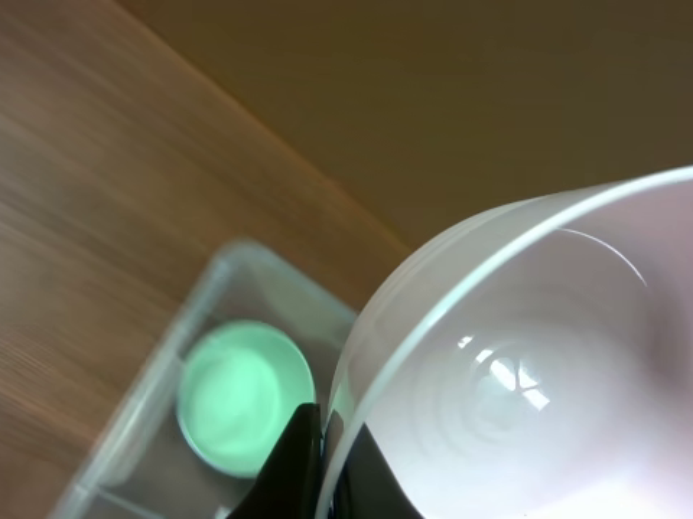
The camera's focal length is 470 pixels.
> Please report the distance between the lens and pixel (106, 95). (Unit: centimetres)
45.8
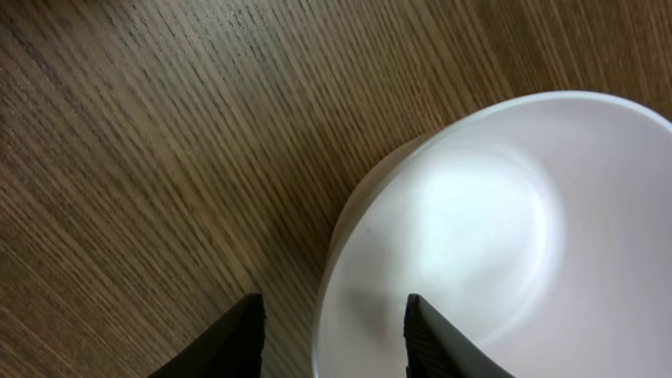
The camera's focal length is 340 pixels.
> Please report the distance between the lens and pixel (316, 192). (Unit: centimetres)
12.0
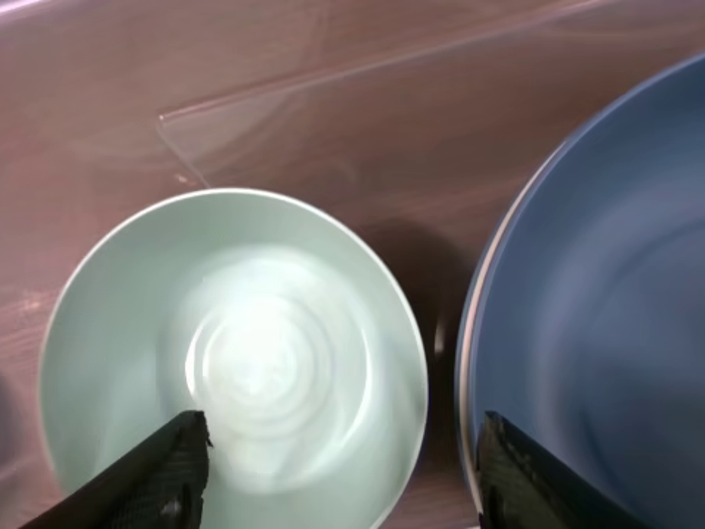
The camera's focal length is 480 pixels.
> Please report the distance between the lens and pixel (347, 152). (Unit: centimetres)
21.2
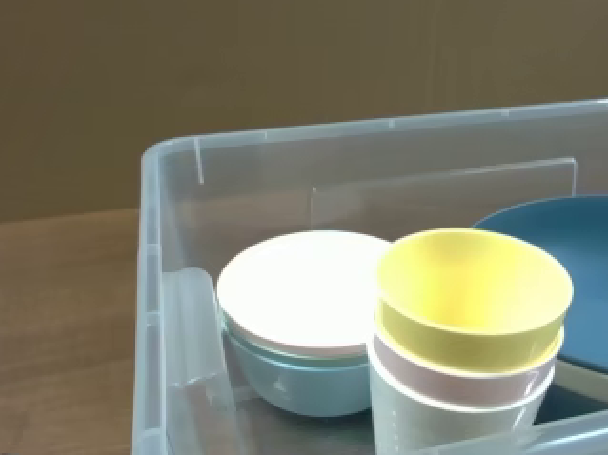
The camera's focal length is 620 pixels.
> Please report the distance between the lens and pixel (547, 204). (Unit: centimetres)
41.5
